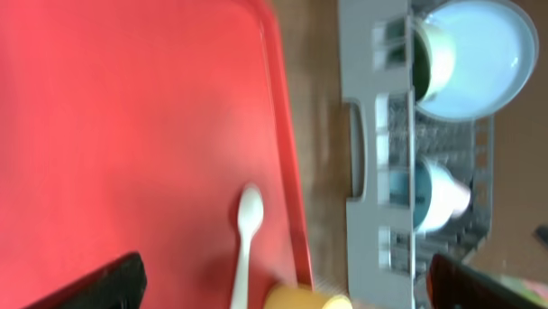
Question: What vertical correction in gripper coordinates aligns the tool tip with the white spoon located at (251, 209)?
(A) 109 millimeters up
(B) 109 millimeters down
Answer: (B) 109 millimeters down

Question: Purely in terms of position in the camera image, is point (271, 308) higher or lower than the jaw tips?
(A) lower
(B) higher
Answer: (A) lower

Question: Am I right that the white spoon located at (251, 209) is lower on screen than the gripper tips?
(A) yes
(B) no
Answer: (B) no

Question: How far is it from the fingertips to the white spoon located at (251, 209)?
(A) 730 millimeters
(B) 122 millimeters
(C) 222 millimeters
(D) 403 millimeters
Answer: (C) 222 millimeters

